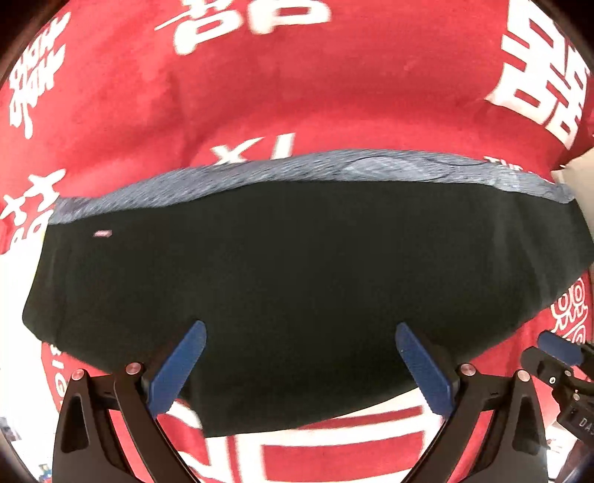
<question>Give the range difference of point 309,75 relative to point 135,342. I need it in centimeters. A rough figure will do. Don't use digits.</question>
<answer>Three centimetres.</answer>
